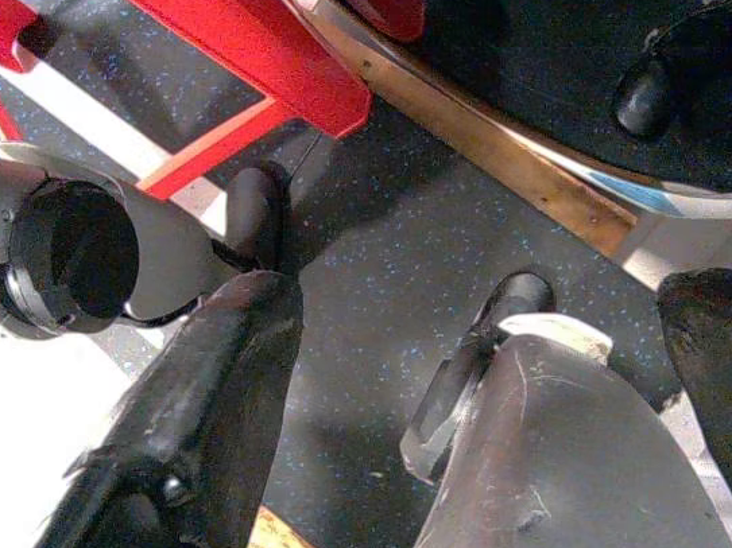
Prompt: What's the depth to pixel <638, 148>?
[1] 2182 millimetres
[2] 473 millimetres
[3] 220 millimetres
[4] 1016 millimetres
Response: 2

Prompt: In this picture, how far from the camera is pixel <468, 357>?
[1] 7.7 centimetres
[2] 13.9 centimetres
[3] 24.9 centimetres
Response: 3

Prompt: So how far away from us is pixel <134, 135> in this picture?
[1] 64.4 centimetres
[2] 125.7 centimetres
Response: 1

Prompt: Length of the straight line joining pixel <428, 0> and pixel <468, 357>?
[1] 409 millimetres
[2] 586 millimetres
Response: 1

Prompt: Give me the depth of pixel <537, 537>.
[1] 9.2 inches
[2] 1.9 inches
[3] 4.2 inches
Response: 3

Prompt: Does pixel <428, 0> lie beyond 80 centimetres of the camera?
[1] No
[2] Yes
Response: 1

